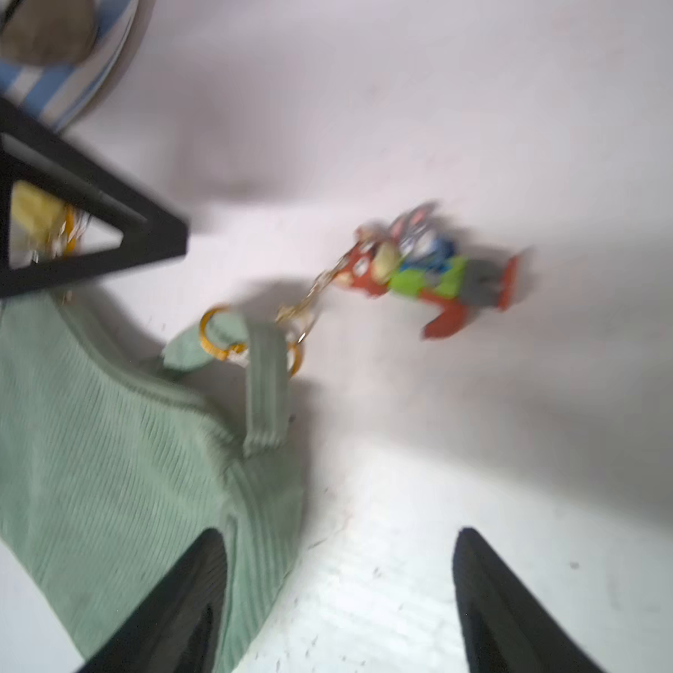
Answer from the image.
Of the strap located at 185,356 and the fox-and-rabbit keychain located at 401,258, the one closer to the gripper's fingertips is the fox-and-rabbit keychain.
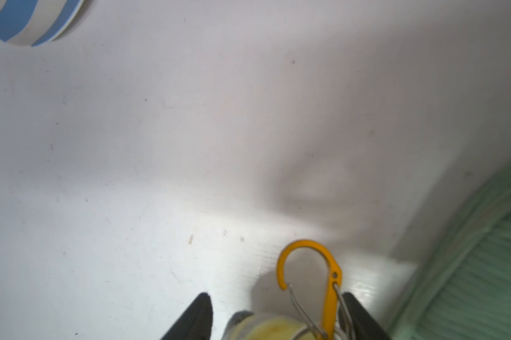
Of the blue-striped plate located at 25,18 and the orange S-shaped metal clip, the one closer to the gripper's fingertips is the orange S-shaped metal clip.
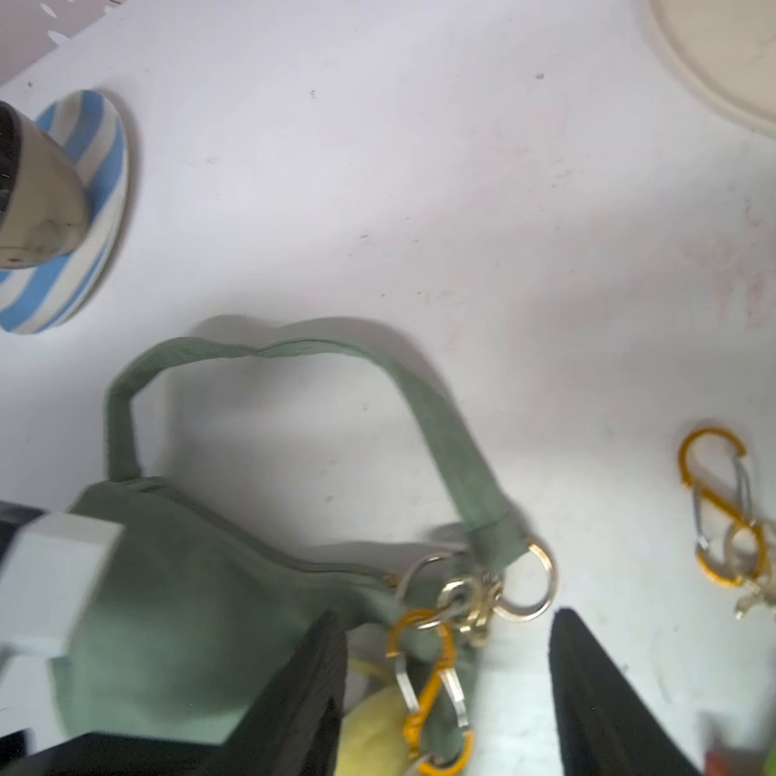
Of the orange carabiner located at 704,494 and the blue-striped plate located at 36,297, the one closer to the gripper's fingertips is the orange carabiner.
